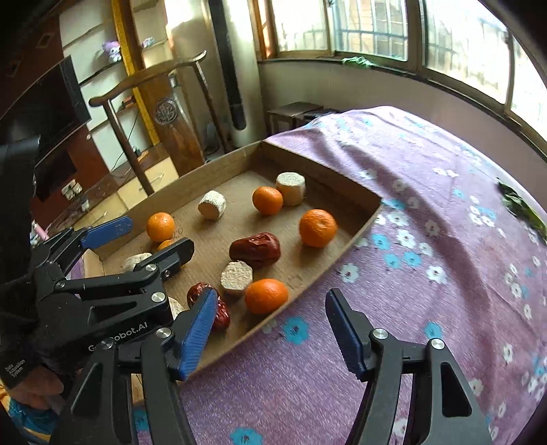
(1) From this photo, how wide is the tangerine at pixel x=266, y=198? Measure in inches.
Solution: 1.3
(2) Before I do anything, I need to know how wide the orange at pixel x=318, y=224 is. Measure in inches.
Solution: 1.4
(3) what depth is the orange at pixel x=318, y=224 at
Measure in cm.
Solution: 19.0
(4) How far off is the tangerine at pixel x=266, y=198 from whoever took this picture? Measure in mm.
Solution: 224
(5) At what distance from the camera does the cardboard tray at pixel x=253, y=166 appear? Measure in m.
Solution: 0.311
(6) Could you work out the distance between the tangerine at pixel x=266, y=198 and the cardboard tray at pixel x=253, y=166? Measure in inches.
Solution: 4.4
